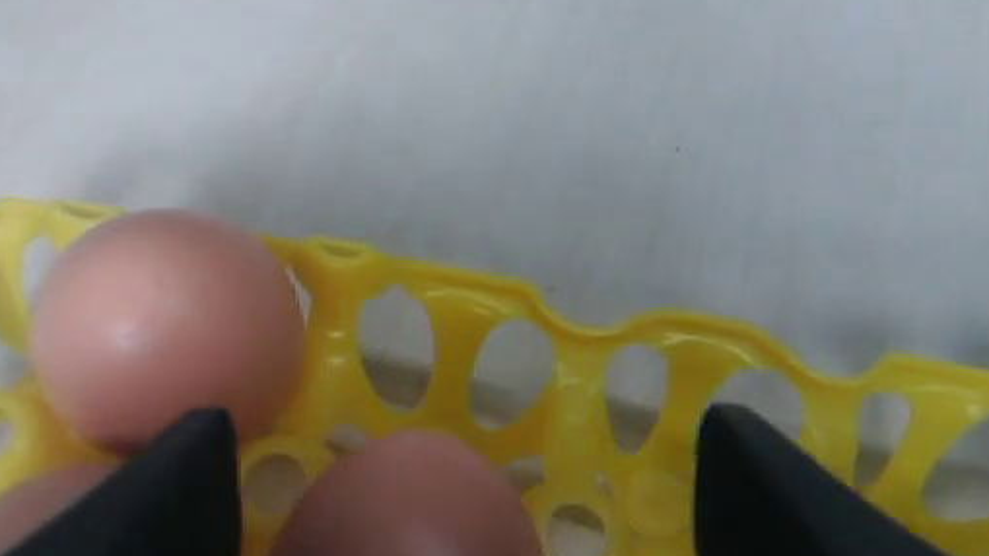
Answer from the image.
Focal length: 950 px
Prompt: What lateral and vertical jog brings the TCP onto the line toward the yellow tray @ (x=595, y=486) in centimeters? Use signs: + is right and up.
Response: (2.4, -3.5)

Prompt: Estimate the sideways and vertical offset of the brown egg @ (x=168, y=312) from the gripper's line of sight. Give it in centimeters. Positive means right and up.
Response: (-4.5, 0.9)

Prompt: Report the distance the yellow tray lies ahead of the fingertips along the gripper's heading. Give it in centimeters.
Response: 4.7

Prompt: how far forward along the tool axis is the brown egg @ (x=168, y=312) relative to the finger tips
Give it in centimeters.
Response: 3.0

